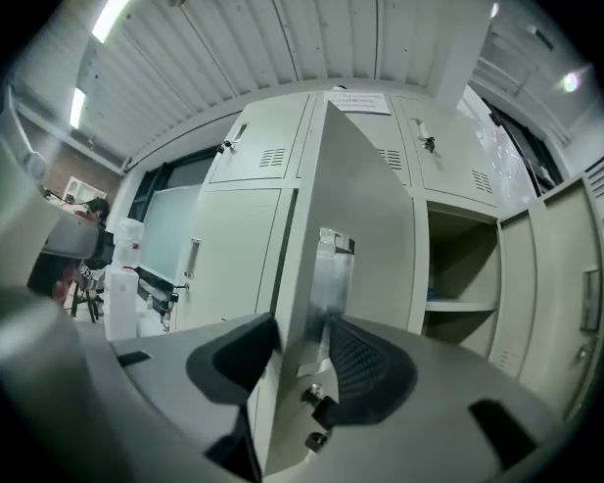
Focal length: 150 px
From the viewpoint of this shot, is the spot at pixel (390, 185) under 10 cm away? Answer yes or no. No.
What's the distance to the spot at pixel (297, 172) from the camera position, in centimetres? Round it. It's roughly 34 cm from the lens.
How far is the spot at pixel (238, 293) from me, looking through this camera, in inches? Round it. I'd say 12 in.
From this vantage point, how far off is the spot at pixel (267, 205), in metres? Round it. Roughly 0.33 m.
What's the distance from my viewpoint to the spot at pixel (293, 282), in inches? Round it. 4 in or so.
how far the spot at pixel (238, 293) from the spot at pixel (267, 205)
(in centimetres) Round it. ~21 cm
